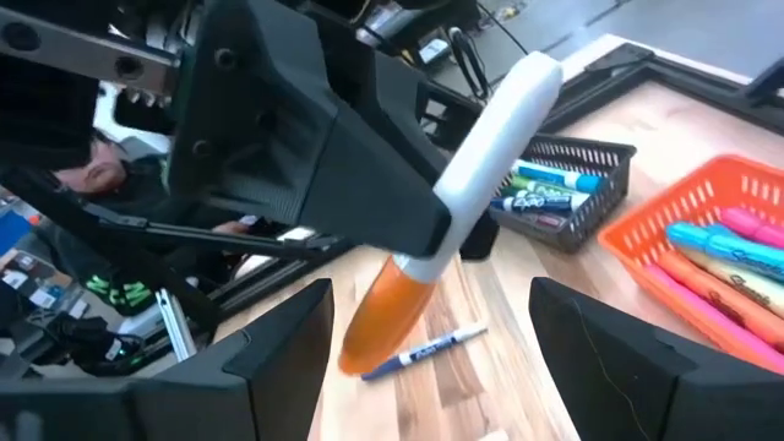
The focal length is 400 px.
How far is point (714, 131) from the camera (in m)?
0.378
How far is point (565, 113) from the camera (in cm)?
50.7
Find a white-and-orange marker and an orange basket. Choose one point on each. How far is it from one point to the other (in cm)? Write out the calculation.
White-and-orange marker: at (398, 294), depth: about 8.9 cm
Orange basket: at (733, 183), depth: about 28.7 cm
Gap in the image plane: about 25.1 cm
Depth gap = 28.7 - 8.9 = 19.8 cm
Distance = sqrt(gap in the image plane^2 + depth gap^2) = sqrt(25.1^2 + 19.8^2) = 32.0 cm
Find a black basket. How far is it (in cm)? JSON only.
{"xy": [589, 157], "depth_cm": 39.4}
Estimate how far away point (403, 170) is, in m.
0.086
